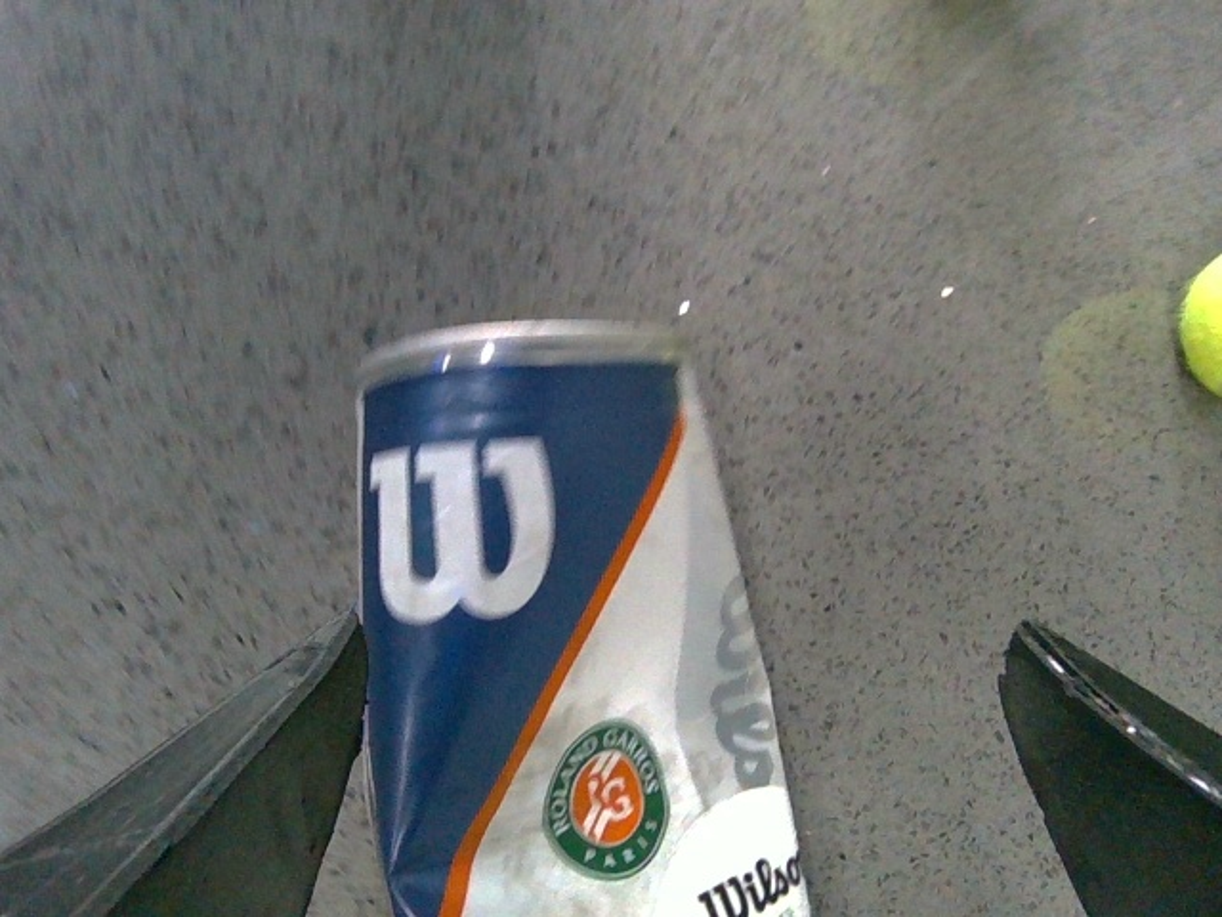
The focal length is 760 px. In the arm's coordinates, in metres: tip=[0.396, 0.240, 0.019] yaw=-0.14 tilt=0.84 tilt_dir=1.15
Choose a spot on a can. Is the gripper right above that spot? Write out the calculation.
Can: pixel (554, 648)
Spot straight below the gripper: (593, 647)
Offset right in the picture ≈ -0.007 m
Offset up in the picture ≈ 0.000 m
Picture right, in the arm's axes = (cos(yaw), sin(yaw)) = (cos(-0.14), sin(-0.14)) = (0.990, -0.140)
Picture up, in the arm's axes = (-sin(yaw), cos(yaw)) = (0.140, 0.990)
Move = offset right × picture right + offset up × picture up = -0.007 × (0.990, -0.140) + 0.000 × (0.140, 0.990) = (-0.007, 0.001) m
Target = tip + move = (0.396, 0.240) + (-0.007, 0.001) = (0.389, 0.241) m
Distance to move = √((-0.007)² + 0.001²) = 0.007 m
Lined up (within 0.02 m)? 0.007 < 0.02, so yes
